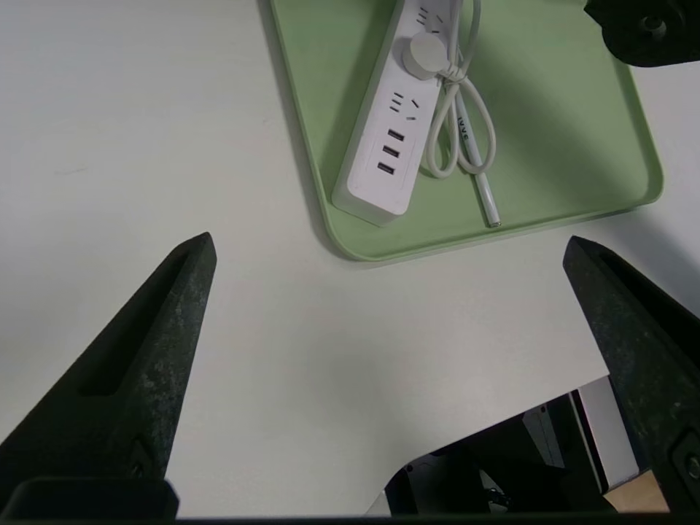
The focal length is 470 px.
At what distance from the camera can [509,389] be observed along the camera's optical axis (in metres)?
0.37

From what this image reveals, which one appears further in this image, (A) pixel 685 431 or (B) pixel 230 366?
(B) pixel 230 366

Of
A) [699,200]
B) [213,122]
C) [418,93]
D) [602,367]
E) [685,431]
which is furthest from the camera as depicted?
[699,200]

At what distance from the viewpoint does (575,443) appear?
0.51 meters

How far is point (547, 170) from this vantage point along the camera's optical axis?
42.9 cm

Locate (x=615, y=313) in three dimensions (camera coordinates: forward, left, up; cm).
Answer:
(10.1, -5.8, -1.1)

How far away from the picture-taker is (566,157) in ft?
1.45

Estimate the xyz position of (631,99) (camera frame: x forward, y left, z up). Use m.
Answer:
(0.493, -0.300, 0.173)

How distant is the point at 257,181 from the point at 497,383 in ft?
0.78

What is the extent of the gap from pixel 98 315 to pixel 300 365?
12.7 cm

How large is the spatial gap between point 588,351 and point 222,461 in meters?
0.32

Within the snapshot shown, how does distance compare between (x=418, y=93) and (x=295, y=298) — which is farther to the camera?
(x=418, y=93)

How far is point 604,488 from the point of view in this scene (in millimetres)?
508

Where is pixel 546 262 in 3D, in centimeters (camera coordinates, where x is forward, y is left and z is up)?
(41.1, -17.3, 0.0)

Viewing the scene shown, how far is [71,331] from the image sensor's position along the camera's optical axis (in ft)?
0.88

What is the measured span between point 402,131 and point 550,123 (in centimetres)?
18.8

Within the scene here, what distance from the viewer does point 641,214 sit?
471 millimetres

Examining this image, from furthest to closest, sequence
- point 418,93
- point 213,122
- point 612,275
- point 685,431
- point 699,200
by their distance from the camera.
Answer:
point 699,200, point 418,93, point 213,122, point 612,275, point 685,431

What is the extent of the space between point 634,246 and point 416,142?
268mm

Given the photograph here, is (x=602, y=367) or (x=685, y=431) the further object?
(x=602, y=367)

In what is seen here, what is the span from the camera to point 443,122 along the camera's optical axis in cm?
39.8

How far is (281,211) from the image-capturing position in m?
0.33

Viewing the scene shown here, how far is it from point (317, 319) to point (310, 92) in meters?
0.17
